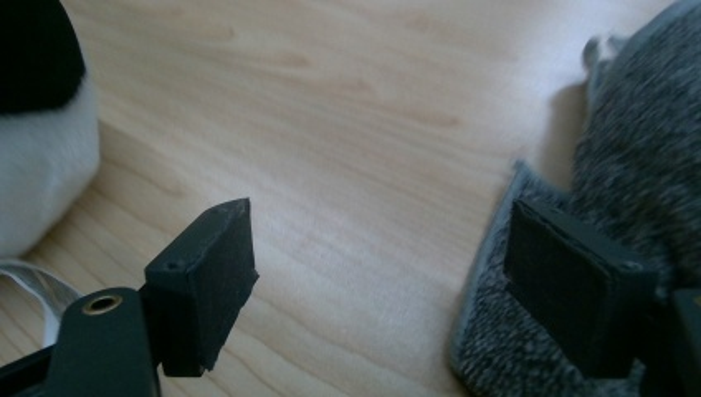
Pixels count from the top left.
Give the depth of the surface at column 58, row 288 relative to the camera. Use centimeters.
13.2 centimeters

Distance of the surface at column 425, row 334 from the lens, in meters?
0.123 meters

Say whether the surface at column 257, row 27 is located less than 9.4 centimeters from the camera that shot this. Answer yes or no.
no

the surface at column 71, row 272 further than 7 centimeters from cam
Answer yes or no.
yes

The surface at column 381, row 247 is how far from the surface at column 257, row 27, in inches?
5.9 inches

